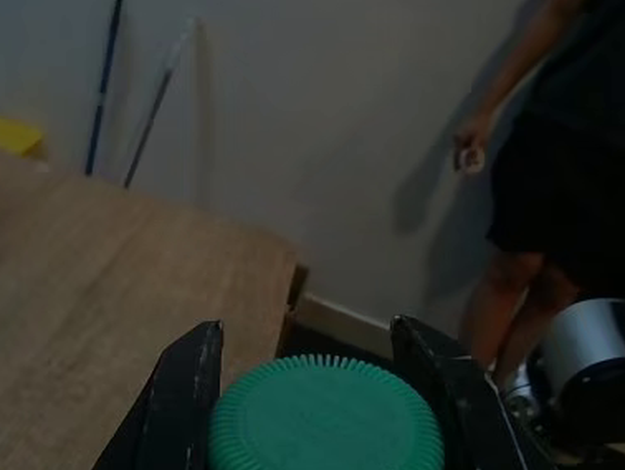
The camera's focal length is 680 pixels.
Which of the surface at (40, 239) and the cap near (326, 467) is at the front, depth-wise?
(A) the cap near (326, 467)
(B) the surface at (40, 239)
A
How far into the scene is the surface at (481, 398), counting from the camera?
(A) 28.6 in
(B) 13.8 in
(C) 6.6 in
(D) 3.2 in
D
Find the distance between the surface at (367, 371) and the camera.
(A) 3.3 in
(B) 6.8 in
A
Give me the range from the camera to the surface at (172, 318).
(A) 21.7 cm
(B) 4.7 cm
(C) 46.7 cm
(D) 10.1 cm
C
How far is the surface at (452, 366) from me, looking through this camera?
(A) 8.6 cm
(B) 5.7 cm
A
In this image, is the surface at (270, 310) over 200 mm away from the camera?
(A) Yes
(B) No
A
